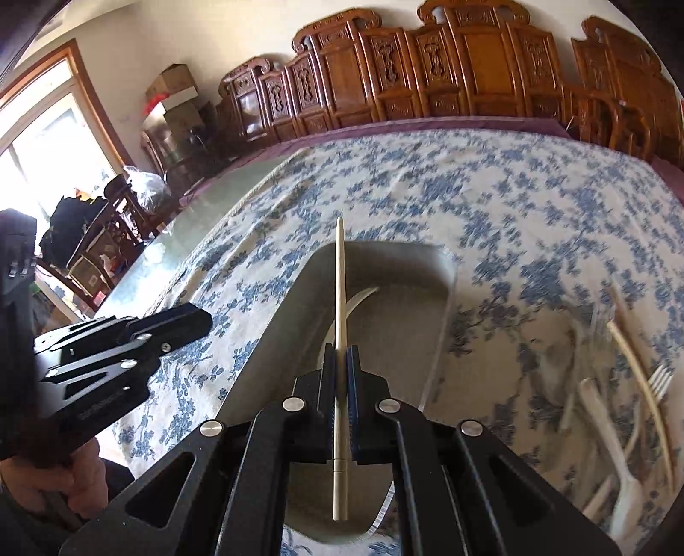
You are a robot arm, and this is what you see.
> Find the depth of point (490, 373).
6.4 in
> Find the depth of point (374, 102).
41.0 in
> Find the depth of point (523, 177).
11.8 in
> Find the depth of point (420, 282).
8.7 in
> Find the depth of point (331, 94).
43.5 in
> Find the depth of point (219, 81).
51.0 in
